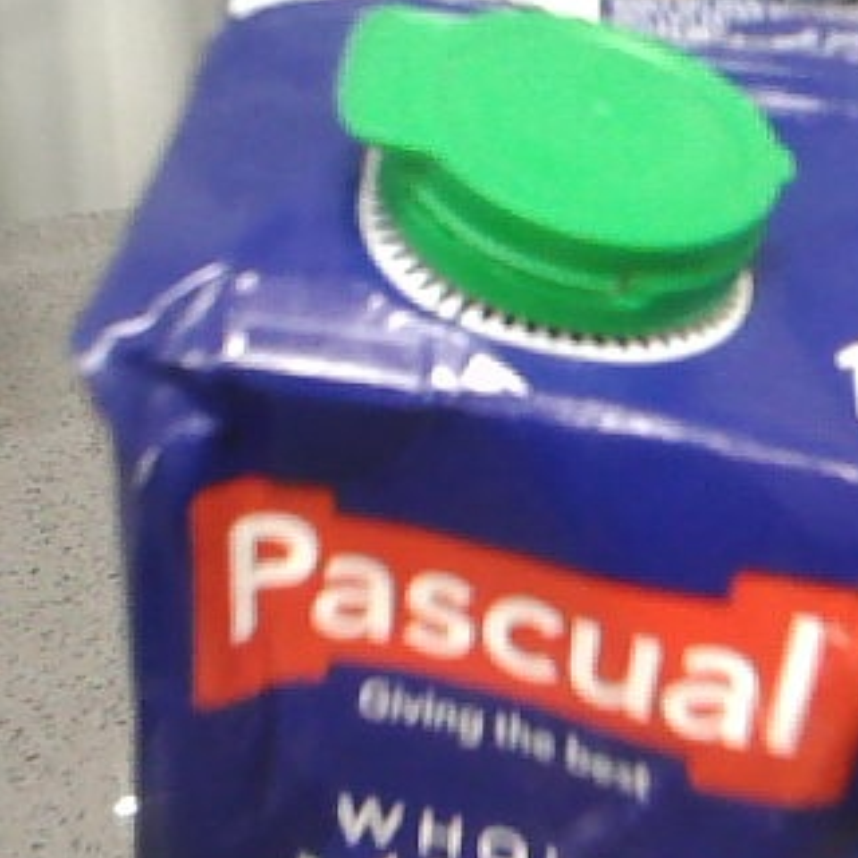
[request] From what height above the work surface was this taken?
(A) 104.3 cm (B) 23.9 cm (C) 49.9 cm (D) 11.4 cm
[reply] (B) 23.9 cm
